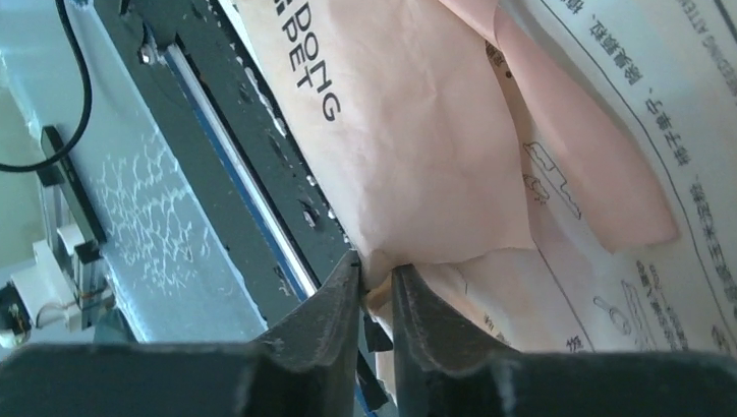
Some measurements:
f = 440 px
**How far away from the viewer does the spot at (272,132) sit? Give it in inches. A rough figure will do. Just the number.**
8

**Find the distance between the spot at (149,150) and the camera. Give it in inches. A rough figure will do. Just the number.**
13

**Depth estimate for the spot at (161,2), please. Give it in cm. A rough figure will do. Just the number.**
25

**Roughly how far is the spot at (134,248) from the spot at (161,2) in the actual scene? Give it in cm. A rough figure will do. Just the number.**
30

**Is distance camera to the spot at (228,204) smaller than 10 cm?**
No

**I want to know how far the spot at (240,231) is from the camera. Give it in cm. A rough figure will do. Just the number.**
26

